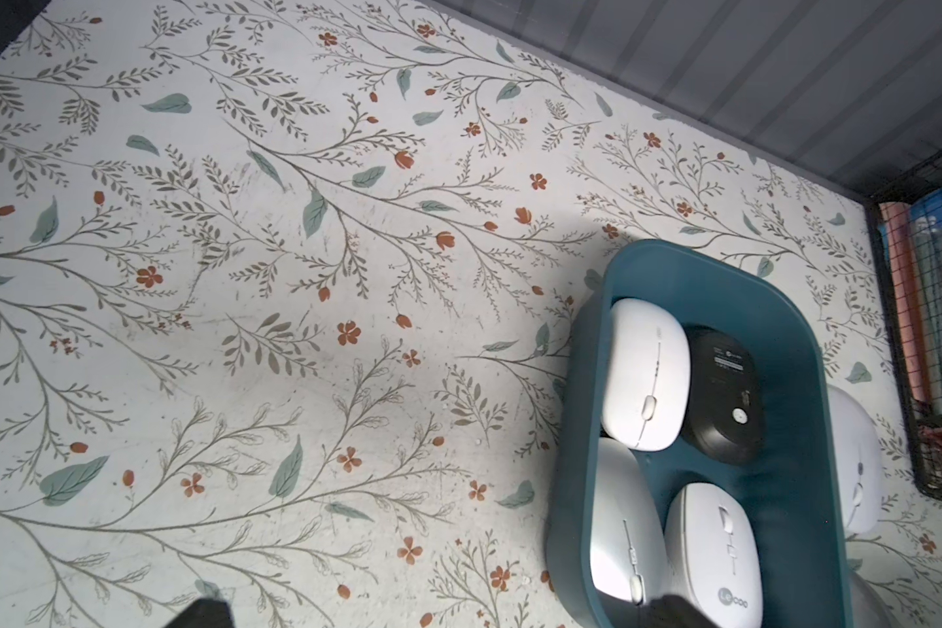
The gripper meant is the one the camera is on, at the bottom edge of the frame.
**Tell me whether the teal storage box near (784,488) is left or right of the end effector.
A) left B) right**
B

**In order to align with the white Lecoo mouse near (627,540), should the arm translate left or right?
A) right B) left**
A

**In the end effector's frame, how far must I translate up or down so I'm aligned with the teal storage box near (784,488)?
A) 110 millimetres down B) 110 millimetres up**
A

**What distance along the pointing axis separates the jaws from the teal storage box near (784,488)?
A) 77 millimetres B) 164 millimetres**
B

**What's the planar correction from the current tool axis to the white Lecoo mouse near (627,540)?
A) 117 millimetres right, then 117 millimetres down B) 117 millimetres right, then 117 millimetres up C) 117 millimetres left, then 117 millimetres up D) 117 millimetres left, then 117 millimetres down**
A

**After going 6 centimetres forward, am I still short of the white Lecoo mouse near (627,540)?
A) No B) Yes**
B

